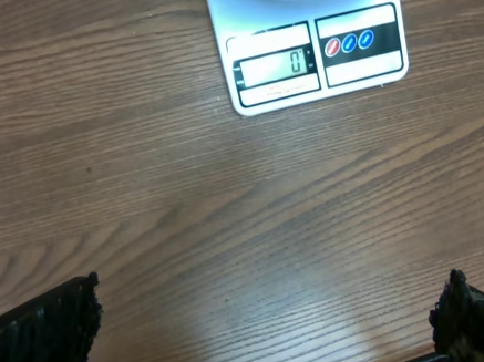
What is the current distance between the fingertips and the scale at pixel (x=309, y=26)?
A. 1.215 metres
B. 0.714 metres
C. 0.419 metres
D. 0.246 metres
D
